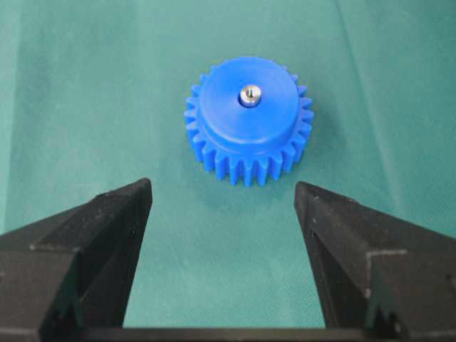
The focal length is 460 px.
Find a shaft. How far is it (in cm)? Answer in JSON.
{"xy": [249, 95], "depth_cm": 26.9}
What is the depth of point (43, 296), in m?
0.081
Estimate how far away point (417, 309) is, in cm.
8.1
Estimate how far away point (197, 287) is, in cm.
27.4
